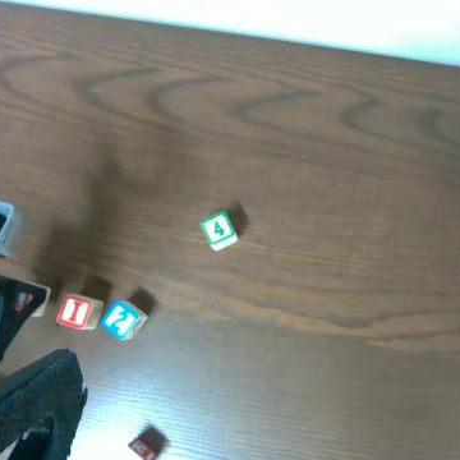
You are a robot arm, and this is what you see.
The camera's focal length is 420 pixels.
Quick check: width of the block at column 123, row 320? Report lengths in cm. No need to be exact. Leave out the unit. 4
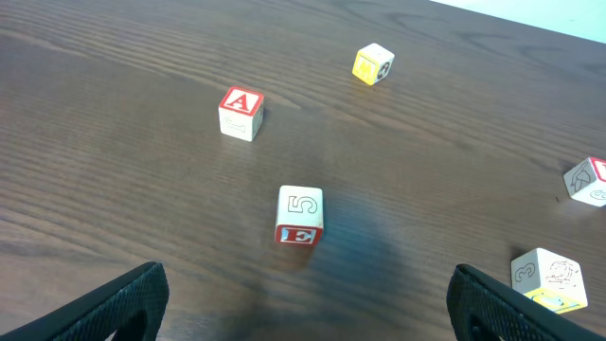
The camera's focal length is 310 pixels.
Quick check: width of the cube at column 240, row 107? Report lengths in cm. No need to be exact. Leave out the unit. 4
